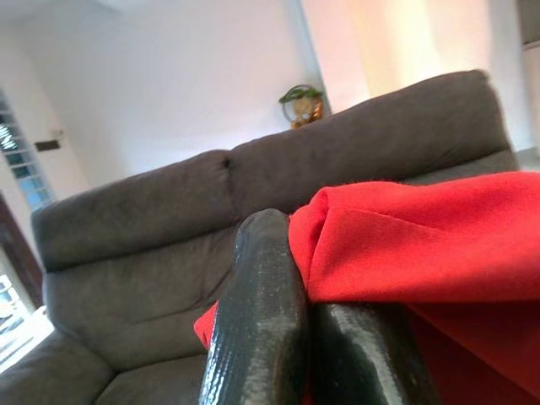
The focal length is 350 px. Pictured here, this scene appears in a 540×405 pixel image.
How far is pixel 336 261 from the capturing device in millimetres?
59

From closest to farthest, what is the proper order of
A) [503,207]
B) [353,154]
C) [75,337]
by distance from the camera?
[503,207]
[353,154]
[75,337]

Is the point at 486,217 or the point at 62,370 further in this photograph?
the point at 62,370

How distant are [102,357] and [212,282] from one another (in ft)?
1.266

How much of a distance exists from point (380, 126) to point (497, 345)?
830mm

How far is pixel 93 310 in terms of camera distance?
0.959 m

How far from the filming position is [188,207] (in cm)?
92.1

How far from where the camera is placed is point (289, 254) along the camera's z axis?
2.50 inches

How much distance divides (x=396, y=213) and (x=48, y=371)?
1092 mm

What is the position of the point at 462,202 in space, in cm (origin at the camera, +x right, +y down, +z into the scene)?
(3.5, 0.0, 6.3)

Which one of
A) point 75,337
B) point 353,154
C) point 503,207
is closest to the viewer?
point 503,207

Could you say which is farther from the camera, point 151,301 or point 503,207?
point 151,301

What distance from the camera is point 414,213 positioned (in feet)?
0.209

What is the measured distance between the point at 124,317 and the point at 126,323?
0.055 ft

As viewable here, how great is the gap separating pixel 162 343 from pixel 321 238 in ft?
3.227

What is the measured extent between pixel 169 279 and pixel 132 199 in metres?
0.242

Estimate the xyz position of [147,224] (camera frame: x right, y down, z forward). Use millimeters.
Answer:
(-343, 59, 937)

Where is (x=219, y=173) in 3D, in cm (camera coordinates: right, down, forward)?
(-14.2, -8.0, 92.3)

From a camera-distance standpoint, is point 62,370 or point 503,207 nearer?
point 503,207

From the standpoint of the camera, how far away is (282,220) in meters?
0.077

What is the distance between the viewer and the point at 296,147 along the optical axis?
33.88 inches

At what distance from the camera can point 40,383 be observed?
0.844m

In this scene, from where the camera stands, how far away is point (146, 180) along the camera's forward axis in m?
0.953
